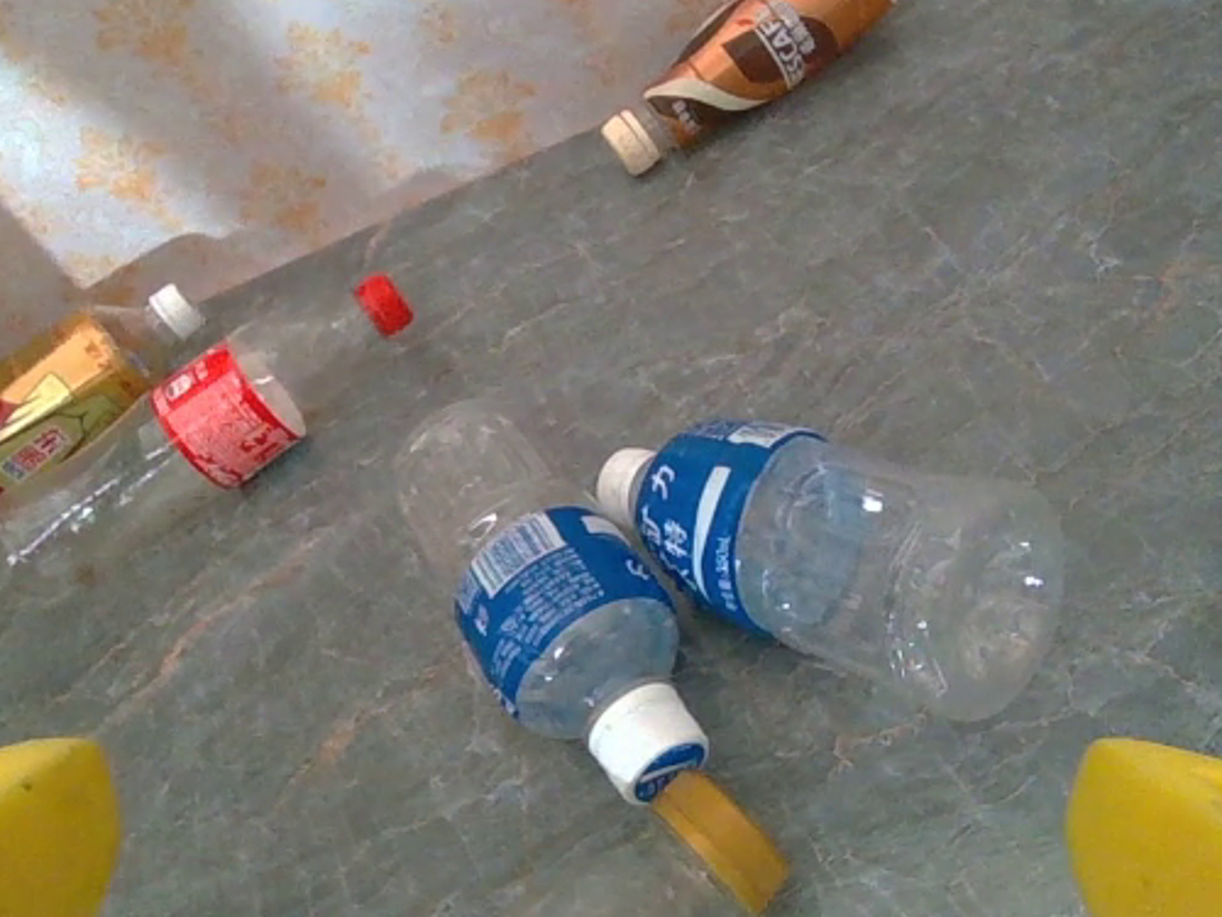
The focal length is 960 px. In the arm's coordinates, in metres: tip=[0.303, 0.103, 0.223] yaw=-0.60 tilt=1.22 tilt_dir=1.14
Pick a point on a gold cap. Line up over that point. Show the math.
Gold cap: at (722, 837)
Where the gripper would land: below the picture
Error right in the picture ≈ -0.041 m
Error up in the picture ≈ 0.055 m
Picture right, in the arm's axes = (cos(yaw), sin(yaw)) = (cos(-0.60), sin(-0.60)) = (0.825, -0.565)
Picture up, in the arm's axes = (-sin(yaw), cos(yaw)) = (0.565, 0.825)
Move = error right * picture right + error up * picture up = -0.041 * (0.825, -0.565) + 0.055 * (0.565, 0.825) = (-0.003, 0.069) m
New position = tip + move = (0.303, 0.103) + (-0.003, 0.069) = (0.300, 0.172) m
Distance to move = sqrt((-0.003)^2 + 0.069^2) = 0.069 m
Lined up before the move (within 0.02 m)? 0.069 >= 0.02, so no
